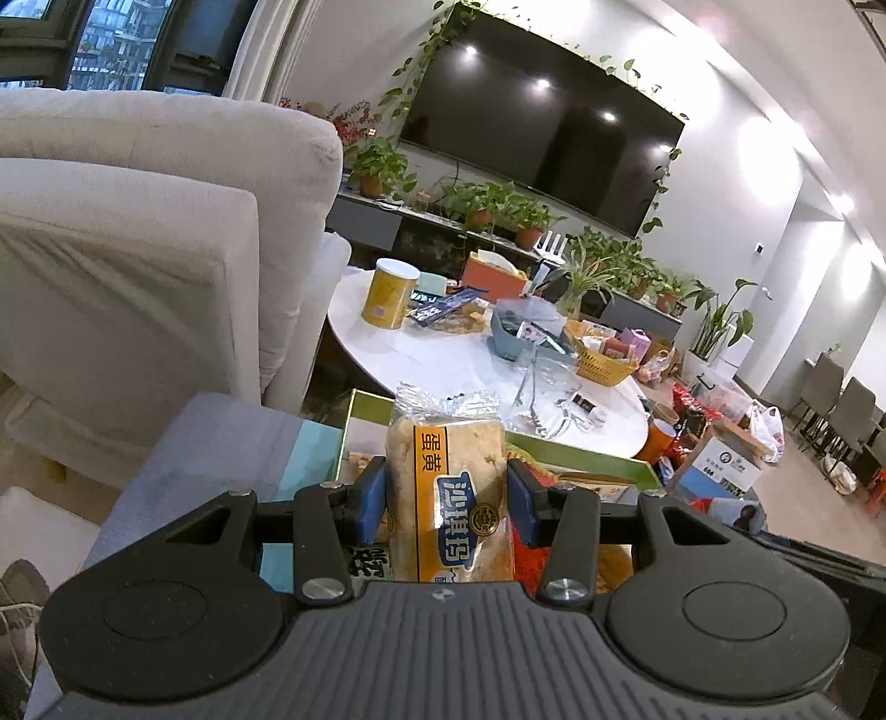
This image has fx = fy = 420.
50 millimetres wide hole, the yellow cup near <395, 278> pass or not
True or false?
false
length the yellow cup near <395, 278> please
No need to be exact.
About 133 millimetres, I think.
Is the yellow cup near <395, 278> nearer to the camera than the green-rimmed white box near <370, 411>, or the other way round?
The nearer one is the green-rimmed white box.
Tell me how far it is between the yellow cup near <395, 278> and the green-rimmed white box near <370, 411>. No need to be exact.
About 489 millimetres apart.
